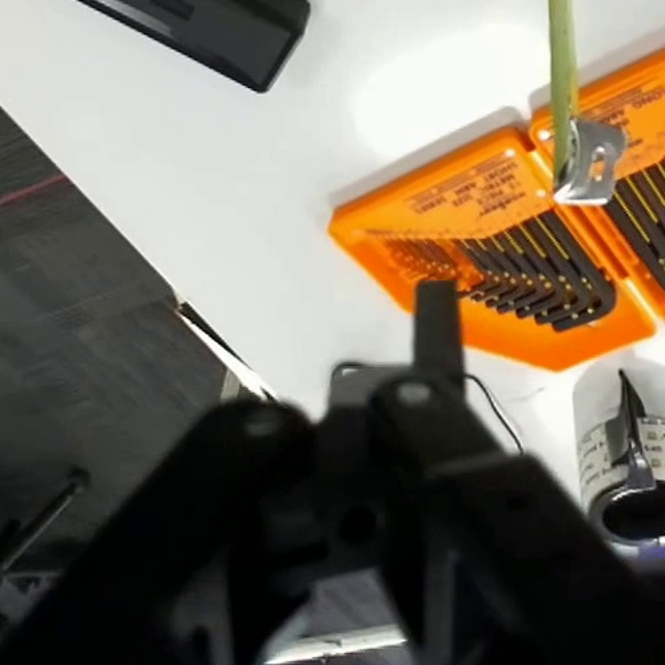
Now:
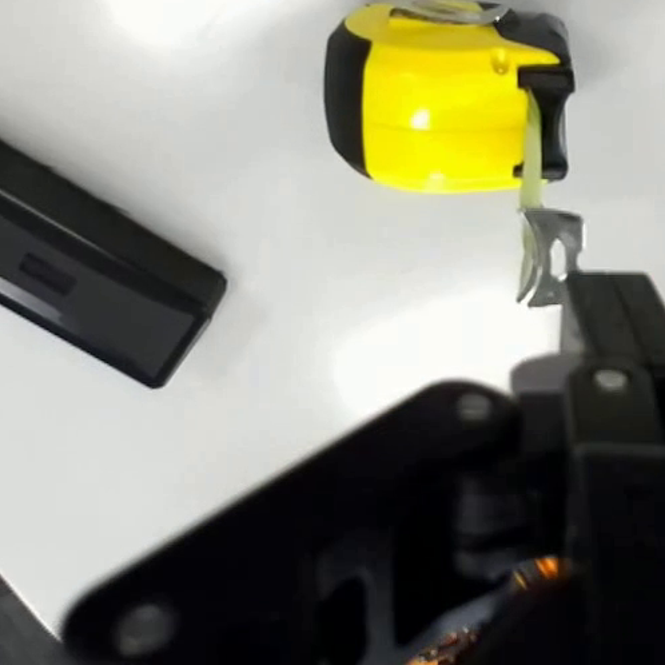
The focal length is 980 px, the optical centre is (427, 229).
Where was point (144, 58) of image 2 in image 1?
out of view
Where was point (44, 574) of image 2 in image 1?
[175, 251]
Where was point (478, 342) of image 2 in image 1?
[512, 45]
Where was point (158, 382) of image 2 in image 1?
[263, 88]
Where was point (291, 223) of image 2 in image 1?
out of view
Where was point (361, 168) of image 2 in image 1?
out of view
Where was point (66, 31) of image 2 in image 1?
out of view
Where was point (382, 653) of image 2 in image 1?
on the gripper
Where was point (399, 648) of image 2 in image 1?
on the gripper
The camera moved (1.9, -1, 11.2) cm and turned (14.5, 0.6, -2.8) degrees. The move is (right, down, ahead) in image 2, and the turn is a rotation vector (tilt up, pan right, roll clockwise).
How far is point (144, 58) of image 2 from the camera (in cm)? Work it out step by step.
In image 1: out of view, so can't triangulate
Depth: about 35.7 cm
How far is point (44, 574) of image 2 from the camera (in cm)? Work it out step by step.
In image 1: (175, 251)
Lens distortion: small
Corrected for the turn = (175, 251) rotated by (-14.5, -0.6, 2.8) degrees = (147, 493)
Parallax in x = 147 - 44 = 103 px
Pixels from centre = 147 - 427 = -280 px
Depth = (focal length * move right - pixels from centre * move ahead) / parallax = (980 * 1.9 - (-280) * 11.2) / 103 = (1862 - (-3136)) / 103 = 4998 / 103 = 48.5 cm
